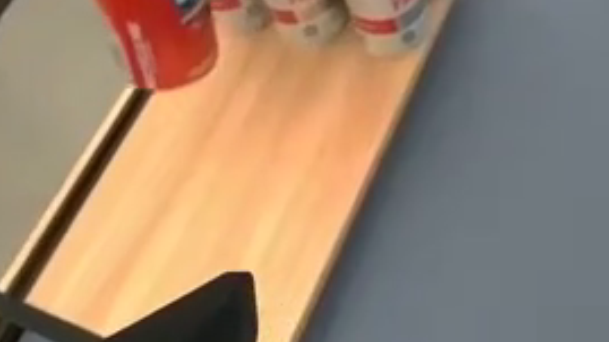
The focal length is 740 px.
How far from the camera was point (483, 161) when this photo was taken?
540 mm

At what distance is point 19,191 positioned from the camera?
173.8 centimetres

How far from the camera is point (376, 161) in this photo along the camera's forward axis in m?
0.524

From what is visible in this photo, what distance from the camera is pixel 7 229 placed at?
1690 millimetres

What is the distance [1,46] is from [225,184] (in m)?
1.666

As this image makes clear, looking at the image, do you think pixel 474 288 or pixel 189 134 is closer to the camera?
pixel 474 288

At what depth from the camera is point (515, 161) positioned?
53.3cm

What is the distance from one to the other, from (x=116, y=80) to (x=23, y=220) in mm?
391

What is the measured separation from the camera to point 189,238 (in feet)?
1.740

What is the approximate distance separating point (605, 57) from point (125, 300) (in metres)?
0.402

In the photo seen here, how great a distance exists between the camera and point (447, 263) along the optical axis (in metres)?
0.511

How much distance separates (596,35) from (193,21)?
322 millimetres

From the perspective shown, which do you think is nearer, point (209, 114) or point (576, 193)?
point (576, 193)

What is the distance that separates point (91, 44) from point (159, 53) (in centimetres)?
154.0

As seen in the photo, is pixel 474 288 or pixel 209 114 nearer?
pixel 474 288

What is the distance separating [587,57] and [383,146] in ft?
0.602

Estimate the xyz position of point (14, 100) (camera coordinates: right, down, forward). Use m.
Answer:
(-0.699, -0.171, 1.893)

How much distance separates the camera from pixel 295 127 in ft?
1.807

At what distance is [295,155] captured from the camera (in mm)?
539

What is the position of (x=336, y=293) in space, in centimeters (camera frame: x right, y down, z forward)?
(2.4, 8.7, 52.5)

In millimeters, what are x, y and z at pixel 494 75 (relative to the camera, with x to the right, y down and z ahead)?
(153, -76, 576)
